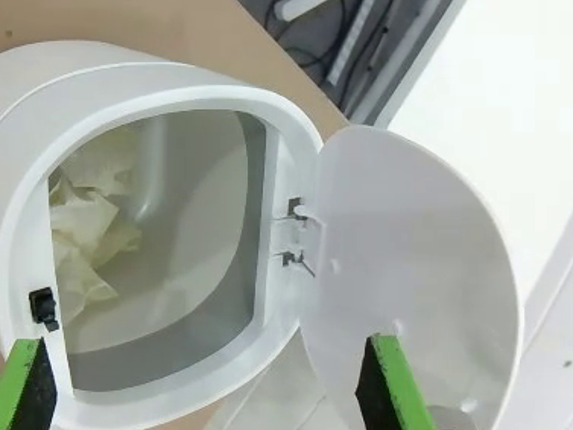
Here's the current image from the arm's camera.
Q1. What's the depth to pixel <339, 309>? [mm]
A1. about 199 mm

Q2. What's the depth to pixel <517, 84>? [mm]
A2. about 604 mm

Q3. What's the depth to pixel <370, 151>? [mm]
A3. about 166 mm

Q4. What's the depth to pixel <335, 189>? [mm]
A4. about 192 mm

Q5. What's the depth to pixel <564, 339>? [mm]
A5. about 1226 mm

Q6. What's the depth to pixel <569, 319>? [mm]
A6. about 1239 mm

